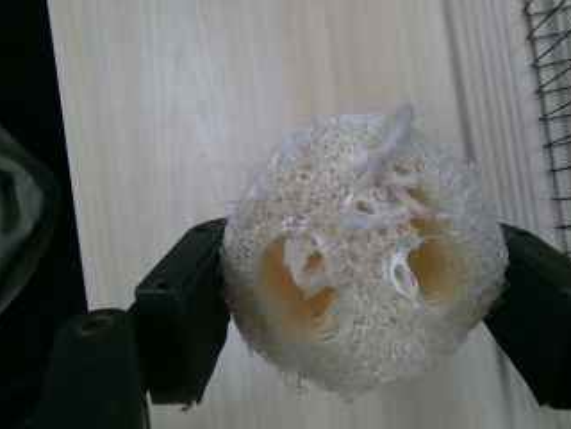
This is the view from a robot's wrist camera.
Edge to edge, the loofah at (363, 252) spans 5.5 centimeters.
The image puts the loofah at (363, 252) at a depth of 7.2 centimeters.
